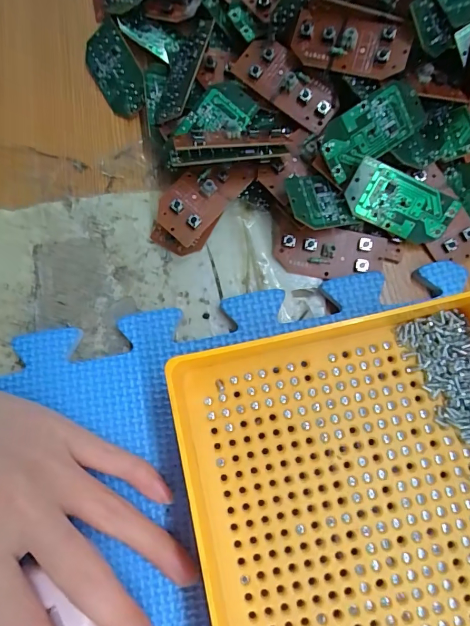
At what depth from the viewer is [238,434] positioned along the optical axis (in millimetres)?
186

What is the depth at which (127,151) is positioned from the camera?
242 mm

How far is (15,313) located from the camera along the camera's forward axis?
0.219 meters

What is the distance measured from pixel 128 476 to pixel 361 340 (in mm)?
128

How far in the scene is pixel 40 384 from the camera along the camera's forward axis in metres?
0.203

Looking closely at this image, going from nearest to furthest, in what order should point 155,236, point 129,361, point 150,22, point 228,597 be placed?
point 228,597
point 129,361
point 155,236
point 150,22

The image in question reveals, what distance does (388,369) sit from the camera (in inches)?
7.66

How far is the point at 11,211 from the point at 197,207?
0.112m

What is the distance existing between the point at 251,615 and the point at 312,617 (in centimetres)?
2.6

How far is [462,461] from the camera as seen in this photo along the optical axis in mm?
184

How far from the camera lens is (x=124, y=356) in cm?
20.6

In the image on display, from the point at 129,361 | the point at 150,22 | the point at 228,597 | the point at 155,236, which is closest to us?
the point at 228,597

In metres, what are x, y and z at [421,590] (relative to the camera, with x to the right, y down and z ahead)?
(0.080, 0.119, 0.171)

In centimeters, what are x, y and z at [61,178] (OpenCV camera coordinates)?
(-10.5, -8.1, 24.1)

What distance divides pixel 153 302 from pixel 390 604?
179 millimetres

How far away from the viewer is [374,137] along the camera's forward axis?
21.0 cm

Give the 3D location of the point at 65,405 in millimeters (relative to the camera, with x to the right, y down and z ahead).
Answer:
(-85, 47, 199)

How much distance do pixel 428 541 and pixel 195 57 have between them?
27.1cm

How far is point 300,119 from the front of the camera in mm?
224

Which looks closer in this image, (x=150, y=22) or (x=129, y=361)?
(x=129, y=361)

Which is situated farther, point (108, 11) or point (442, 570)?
point (108, 11)

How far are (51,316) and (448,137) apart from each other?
246 mm
